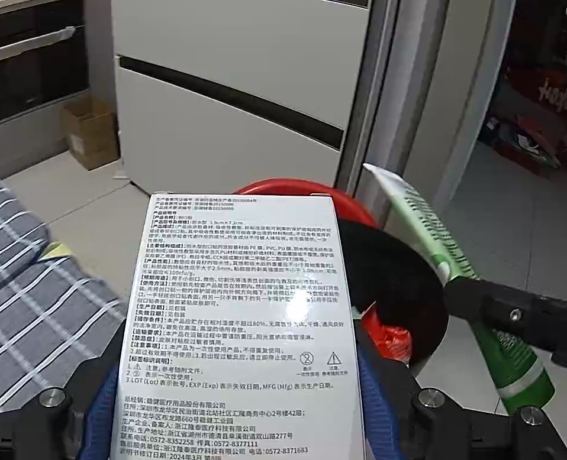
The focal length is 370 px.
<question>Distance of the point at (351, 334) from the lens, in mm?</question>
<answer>Approx. 102 mm.</answer>
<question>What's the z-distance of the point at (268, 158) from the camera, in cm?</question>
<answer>Approx. 80.6 cm.</answer>
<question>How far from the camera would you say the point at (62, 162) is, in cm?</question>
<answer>Approx. 139.6 cm.</answer>
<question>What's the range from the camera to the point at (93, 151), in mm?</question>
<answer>Approx. 1350 mm.</answer>
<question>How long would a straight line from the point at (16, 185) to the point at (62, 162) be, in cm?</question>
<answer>Approx. 24.8 cm.</answer>
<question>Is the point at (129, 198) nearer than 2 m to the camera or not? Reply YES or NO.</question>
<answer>YES.</answer>
